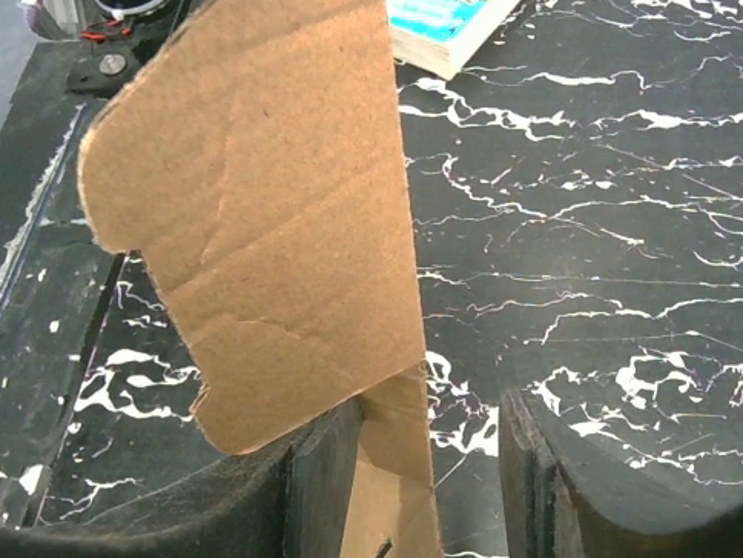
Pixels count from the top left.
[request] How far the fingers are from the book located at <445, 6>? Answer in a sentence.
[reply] From the fingertips, the distance to the book located at <445, 6> comes to 0.371m.
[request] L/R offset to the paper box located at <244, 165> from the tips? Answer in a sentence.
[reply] Measured sideways from the fingers, the position of the paper box located at <244, 165> is 0.020m left.
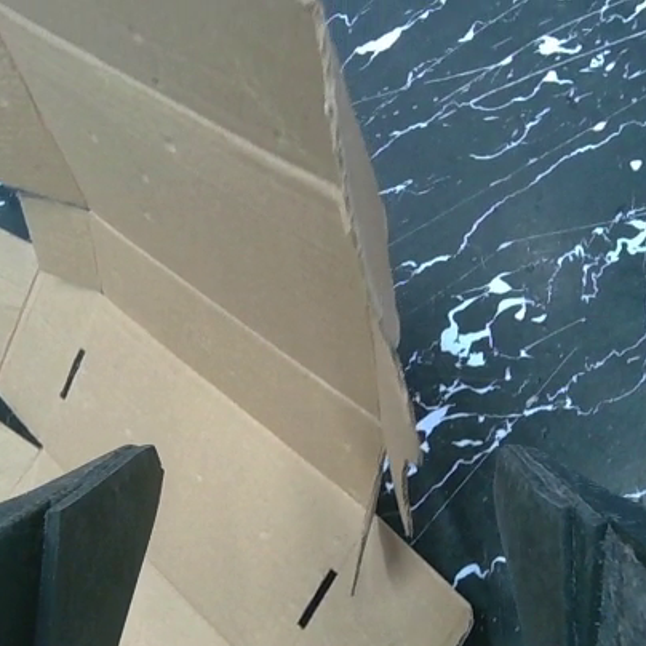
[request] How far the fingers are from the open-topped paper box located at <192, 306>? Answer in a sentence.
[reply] From the fingertips, the distance to the open-topped paper box located at <192, 306> comes to 0.129m.
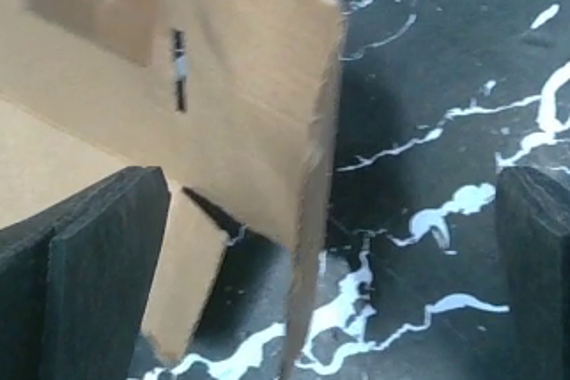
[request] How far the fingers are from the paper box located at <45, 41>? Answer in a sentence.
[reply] From the fingertips, the distance to the paper box located at <45, 41> comes to 0.131m.
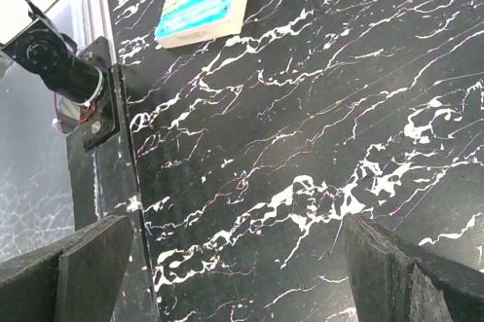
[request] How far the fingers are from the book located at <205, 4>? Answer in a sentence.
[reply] From the fingertips, the distance to the book located at <205, 4> comes to 0.409m.
